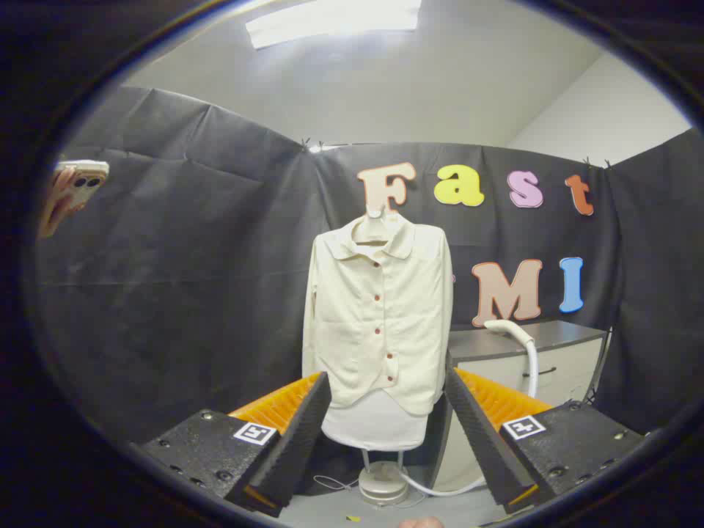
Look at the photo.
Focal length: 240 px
**Question:** is the white mannequin form @ [374, 426] closer than 0.3m to the camera
**Answer:** No

**Question:** How far from point [382, 146] is the grey-topped cabinet @ [563, 358]? Use a full sentence.
**Answer:** The distance separating the grey-topped cabinet @ [563, 358] and point [382, 146] is roughly 1.267m.

**Question:** When you look at this photo, can you tell me which of the two, point [294, 345] or point [549, 136], is positioned farther away from the camera that took it? Use a full sentence.
**Answer:** Depth comparison of point [294, 345] and point [549, 136]: the farther is point [549, 136].

**Question:** The grey-topped cabinet @ [563, 358] vs point [446, 166], which is nearer the lens? Use a full sentence.
**Answer:** In the depth comparison of the grey-topped cabinet @ [563, 358] and point [446, 166], the closer one is the grey-topped cabinet @ [563, 358].

**Question:** Could you tell me how far apart point [294, 345] and the white mannequin form @ [374, 426] really are? Use a full sentence.
**Answer:** A straight line from point [294, 345] to the white mannequin form @ [374, 426] would be 0.417m long.

**Question:** Find how much deeper point [250, 248] is than point [369, 263] in this image. Use a full sentence.
**Answer:** Seen from the camera, point [250, 248] lies further off than point [369, 263] by about 0.105m.

**Question:** Between point [549, 136] and point [391, 207], what's the distance? Use a full sentence.
**Answer:** Point [391, 207] lies at a distance from point [549, 136] of about 1.740m.

**Question:** What distance is point [391, 207] from the camera at? Use a full sentence.
**Answer:** The camera sees point [391, 207] at a depth of 1.011m.

